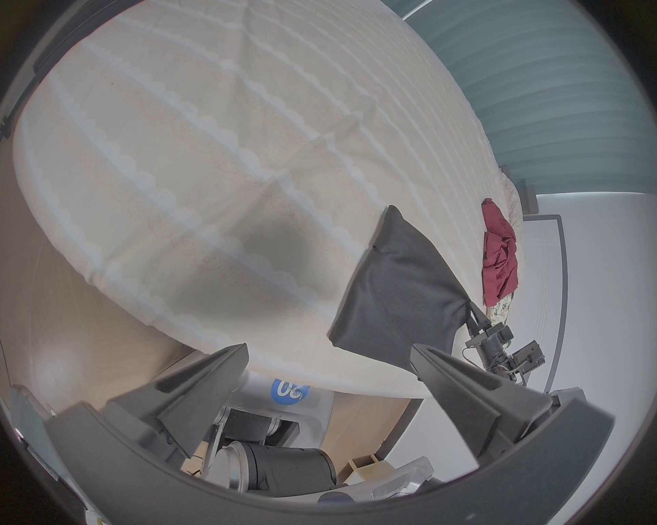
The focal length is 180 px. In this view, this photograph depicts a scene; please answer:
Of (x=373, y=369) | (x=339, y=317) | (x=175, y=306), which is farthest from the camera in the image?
(x=373, y=369)

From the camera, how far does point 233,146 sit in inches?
5.20

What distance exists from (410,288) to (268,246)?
0.614 feet

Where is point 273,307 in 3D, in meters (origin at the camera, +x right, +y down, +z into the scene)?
(-0.050, 0.041, 0.157)

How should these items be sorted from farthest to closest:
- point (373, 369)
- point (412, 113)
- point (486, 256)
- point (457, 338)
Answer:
point (486, 256) > point (457, 338) > point (412, 113) > point (373, 369)

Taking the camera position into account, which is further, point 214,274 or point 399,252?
point 399,252

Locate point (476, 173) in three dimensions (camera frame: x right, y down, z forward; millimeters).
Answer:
(535, -323, 481)

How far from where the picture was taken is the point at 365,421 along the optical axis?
32.26 inches

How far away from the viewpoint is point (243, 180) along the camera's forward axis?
139 millimetres

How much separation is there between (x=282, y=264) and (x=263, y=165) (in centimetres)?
9.5

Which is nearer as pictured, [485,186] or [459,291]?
[459,291]

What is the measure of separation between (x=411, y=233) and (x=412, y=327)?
5.38 inches

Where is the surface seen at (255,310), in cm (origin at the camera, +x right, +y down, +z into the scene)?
(-6.5, 4.3, 14.8)

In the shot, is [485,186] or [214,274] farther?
[485,186]

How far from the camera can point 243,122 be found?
13.3 cm

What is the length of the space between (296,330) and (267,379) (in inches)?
9.50

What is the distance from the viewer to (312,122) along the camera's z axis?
0.169 meters

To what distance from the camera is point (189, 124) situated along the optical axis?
108mm

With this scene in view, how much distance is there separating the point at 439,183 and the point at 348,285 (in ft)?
1.002

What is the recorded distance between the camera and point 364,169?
8.19 inches

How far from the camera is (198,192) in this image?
0.121 meters

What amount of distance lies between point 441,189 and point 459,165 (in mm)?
186

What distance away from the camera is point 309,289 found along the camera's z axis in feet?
0.570
